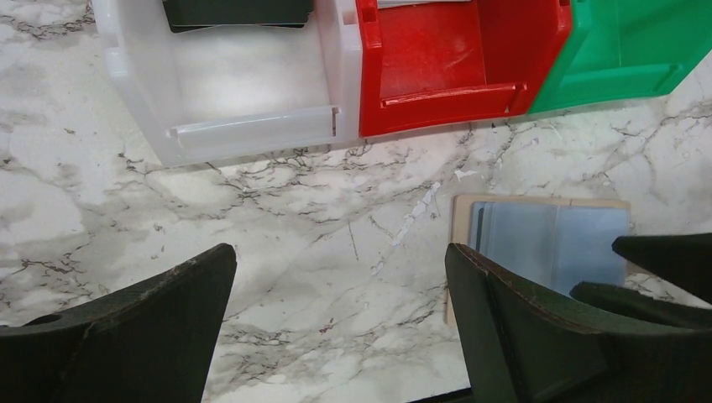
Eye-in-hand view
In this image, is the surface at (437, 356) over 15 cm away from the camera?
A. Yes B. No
A.

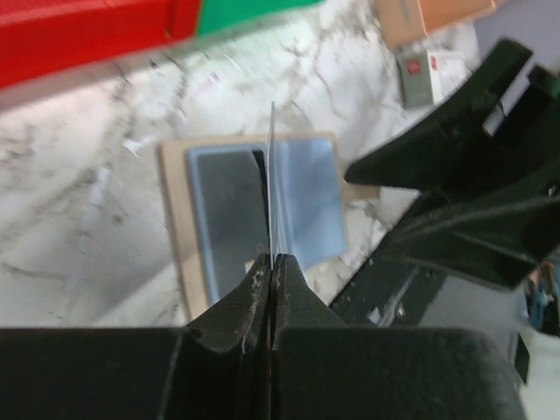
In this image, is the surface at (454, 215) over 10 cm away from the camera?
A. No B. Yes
B.

